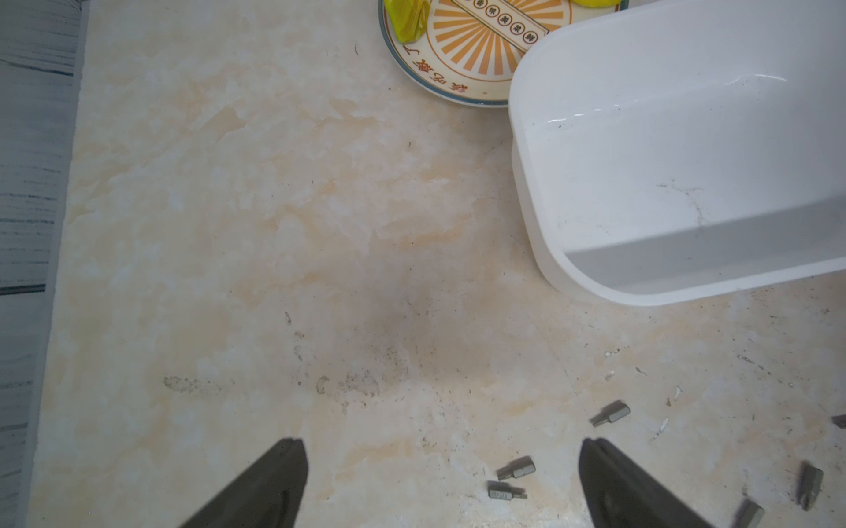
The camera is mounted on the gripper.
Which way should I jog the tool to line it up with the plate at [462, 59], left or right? right
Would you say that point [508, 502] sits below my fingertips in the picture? yes
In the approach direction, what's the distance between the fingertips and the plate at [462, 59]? 23.6 cm
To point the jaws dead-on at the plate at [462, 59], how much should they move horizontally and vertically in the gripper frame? right: 2.8 cm, then up: 12.7 cm
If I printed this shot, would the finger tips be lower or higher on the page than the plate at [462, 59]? lower
